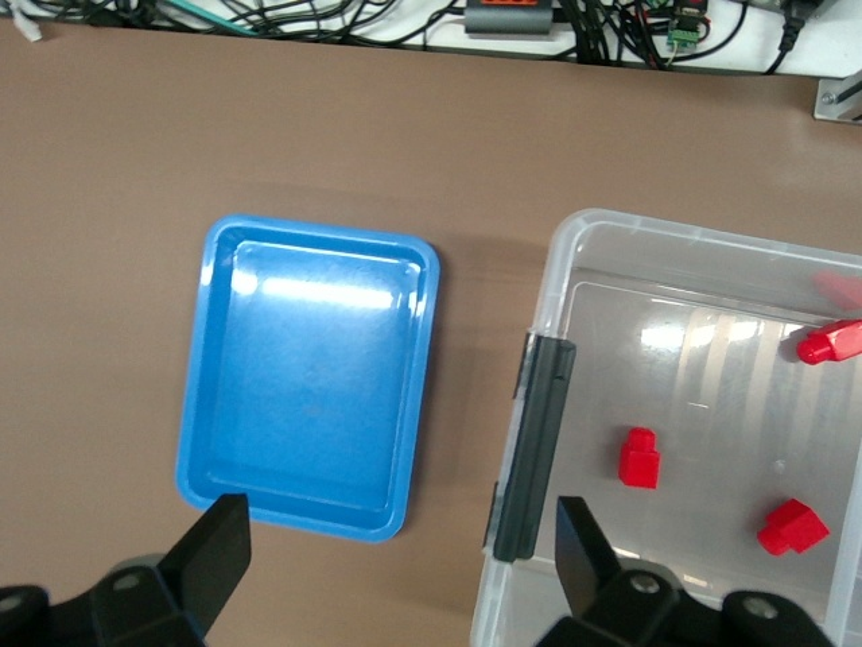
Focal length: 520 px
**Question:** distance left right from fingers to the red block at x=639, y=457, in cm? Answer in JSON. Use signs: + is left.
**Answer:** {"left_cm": -21.4}

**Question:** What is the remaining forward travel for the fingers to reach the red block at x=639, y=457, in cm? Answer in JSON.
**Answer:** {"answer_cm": 35.1}

